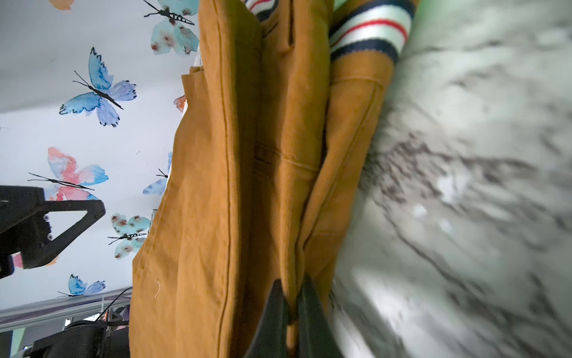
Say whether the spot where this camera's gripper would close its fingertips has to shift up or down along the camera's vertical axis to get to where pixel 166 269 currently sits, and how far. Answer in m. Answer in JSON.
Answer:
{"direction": "down", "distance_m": 0.035}

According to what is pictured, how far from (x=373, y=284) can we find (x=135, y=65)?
552 millimetres

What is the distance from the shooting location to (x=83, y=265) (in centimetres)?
56.4

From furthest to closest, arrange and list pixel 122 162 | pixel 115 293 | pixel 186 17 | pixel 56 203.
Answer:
pixel 115 293, pixel 122 162, pixel 186 17, pixel 56 203

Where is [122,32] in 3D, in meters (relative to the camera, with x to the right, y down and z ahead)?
(-0.318, -0.263, 0.387)

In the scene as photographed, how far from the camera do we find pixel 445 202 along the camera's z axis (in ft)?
0.21

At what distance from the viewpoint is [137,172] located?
1.698ft

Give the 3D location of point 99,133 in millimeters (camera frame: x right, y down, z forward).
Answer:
(-415, -92, 444)

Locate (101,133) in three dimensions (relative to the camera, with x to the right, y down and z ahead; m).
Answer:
(-0.413, -0.092, 0.445)

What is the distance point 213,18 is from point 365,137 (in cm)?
9.2

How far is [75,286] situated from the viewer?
581 mm

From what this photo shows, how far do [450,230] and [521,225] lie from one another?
0.050 feet

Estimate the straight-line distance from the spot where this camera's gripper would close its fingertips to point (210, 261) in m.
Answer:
0.06

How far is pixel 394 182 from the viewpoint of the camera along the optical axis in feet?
0.26

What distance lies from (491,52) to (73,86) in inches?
23.48

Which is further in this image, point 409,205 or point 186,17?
point 186,17

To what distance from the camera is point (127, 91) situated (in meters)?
0.43

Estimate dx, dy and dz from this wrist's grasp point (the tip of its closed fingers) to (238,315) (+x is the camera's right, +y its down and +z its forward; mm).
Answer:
(-31, 17, 12)

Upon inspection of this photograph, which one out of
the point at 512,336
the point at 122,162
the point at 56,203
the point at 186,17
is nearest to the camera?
the point at 512,336

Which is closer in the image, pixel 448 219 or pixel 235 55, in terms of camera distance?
pixel 448 219

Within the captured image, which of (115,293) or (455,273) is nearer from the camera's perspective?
(455,273)

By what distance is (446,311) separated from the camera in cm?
6.5

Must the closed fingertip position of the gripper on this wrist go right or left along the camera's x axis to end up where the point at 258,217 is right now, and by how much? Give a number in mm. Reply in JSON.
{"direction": "left", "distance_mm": 21}

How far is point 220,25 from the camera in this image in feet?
0.32

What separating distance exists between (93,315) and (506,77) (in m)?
0.92

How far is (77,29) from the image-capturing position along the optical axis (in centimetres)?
36.0

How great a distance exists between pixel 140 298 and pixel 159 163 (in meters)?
0.38
